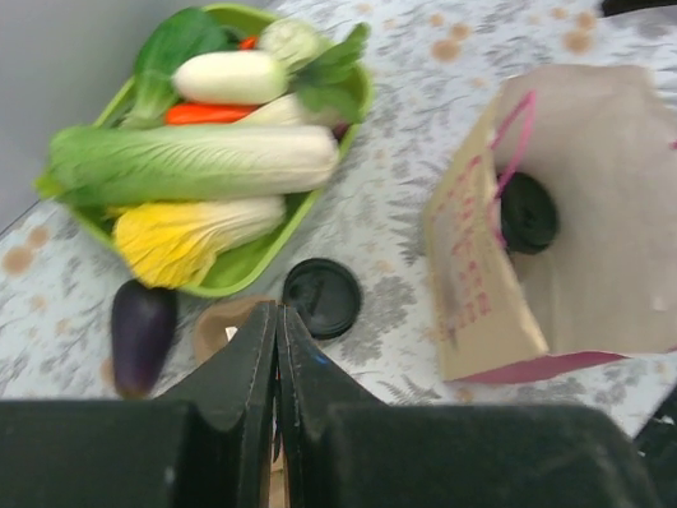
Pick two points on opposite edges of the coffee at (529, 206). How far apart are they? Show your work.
Physical size ≈ 8.1 cm
Edges: (529, 175), (529, 253)
Apparent size = 253 − 175 = 78 px
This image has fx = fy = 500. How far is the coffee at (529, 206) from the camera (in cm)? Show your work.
Depth = focal length × physical size ÷ apparent size = 500 × 8.1 ÷ 78 = 51.9 cm
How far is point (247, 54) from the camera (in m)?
0.555
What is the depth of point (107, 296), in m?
0.623
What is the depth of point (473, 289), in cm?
40.4
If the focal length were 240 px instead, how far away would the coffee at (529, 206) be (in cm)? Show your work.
Depth = focal length × physical size ÷ apparent size = 240 × 8.1 ÷ 78 = 24.9 cm
